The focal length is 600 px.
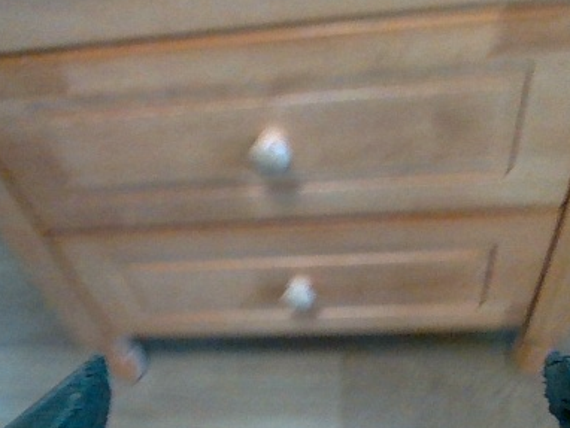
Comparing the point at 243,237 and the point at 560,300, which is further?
the point at 560,300

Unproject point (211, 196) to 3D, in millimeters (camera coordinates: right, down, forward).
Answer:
(-50, -12, 400)

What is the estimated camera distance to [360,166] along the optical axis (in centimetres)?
37.4

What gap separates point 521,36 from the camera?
1.005ft

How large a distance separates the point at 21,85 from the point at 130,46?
7.4cm

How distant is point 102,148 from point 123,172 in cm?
2.2

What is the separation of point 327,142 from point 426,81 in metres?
0.068

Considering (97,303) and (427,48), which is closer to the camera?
(427,48)

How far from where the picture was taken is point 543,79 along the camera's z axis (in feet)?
1.065

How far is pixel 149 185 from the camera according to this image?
0.396 metres

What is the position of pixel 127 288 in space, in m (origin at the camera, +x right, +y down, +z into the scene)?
(-0.131, 0.063, 0.492)

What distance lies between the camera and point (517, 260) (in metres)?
0.438

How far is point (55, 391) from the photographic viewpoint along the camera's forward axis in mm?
85

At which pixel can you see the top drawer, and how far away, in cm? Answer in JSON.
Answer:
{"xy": [273, 143], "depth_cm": 35.3}

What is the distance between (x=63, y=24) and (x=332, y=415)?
0.435 m

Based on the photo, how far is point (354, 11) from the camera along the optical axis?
30.0 cm

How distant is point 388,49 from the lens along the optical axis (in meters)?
0.315
